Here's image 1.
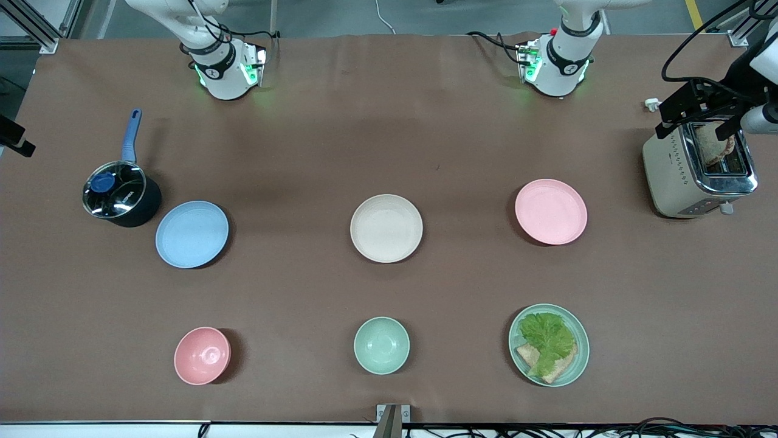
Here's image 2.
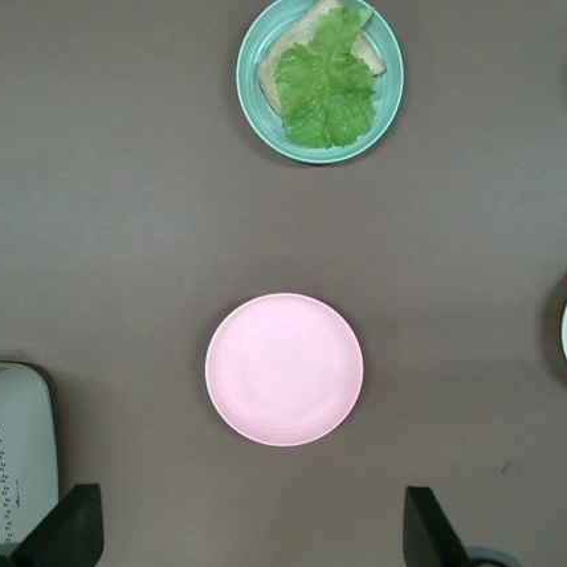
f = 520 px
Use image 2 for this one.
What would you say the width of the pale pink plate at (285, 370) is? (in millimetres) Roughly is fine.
202
